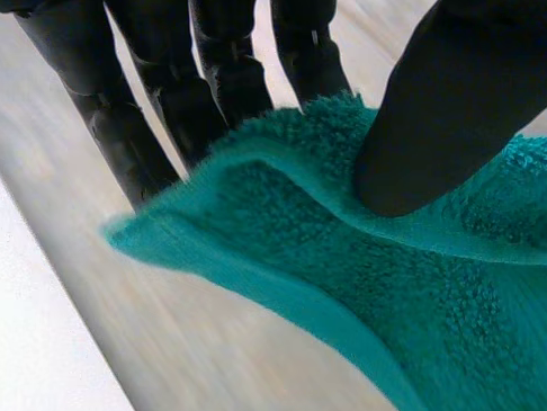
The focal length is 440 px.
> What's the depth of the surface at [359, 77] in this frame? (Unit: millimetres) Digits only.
601
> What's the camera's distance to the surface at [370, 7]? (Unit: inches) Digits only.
24.5
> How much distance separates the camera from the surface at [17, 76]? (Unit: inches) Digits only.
30.0
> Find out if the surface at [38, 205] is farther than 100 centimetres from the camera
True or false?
False
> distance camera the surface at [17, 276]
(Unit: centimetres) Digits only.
62.3
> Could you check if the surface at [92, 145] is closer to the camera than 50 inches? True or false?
True
